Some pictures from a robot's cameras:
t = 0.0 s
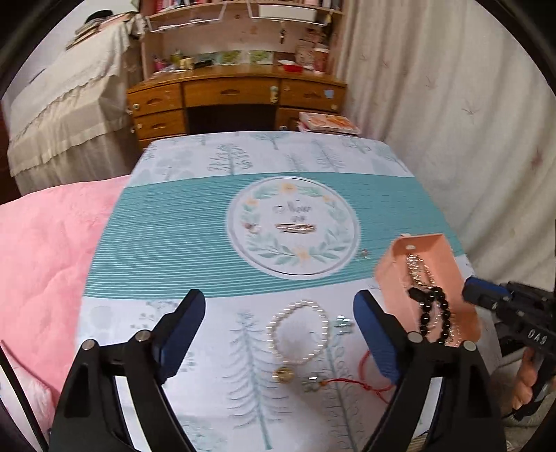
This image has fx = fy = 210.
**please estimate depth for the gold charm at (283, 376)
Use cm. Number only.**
18.6

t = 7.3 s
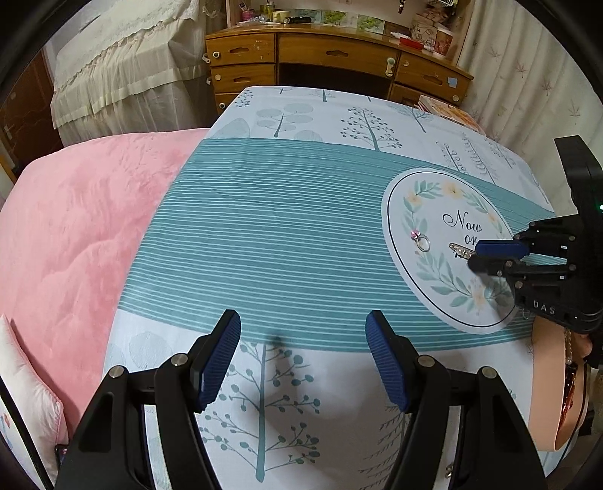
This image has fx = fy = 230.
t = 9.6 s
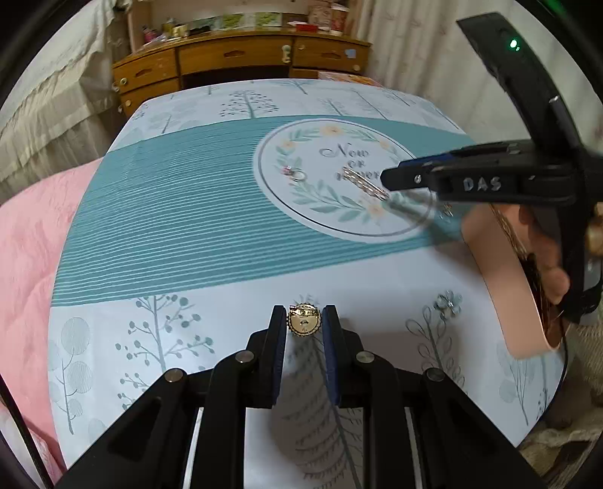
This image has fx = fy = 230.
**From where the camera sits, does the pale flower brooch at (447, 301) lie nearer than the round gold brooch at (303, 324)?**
No

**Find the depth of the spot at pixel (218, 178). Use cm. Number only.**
20.2

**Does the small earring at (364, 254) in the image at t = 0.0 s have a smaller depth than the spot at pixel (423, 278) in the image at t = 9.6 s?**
No

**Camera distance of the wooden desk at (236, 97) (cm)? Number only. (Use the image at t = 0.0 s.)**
90.6

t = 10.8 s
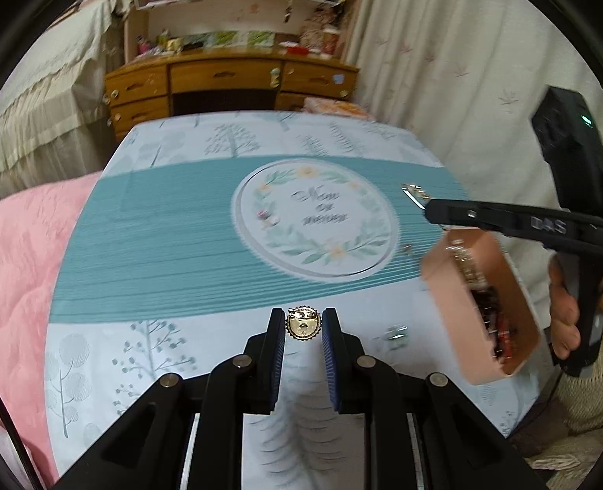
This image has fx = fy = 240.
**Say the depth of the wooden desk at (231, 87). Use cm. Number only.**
85.0

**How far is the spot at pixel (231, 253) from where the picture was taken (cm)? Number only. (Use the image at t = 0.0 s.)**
27.5

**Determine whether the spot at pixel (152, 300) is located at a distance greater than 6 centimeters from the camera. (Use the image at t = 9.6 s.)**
Yes

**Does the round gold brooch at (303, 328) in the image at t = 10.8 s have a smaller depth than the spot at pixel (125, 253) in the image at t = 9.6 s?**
Yes

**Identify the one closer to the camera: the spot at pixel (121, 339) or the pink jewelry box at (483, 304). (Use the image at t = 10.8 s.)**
spot at pixel (121, 339)

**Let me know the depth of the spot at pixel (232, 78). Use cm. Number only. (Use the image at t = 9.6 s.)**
77.3

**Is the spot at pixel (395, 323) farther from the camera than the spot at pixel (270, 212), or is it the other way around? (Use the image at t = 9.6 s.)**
spot at pixel (270, 212)

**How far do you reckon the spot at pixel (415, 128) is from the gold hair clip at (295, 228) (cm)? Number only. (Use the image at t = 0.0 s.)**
59.4

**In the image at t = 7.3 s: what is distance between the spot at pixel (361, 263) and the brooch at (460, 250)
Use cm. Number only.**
11.3

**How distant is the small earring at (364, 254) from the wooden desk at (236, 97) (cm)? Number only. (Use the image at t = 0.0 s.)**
100.7

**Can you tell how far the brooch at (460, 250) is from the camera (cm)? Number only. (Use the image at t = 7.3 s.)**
19.3

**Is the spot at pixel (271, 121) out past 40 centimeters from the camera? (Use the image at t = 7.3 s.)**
No

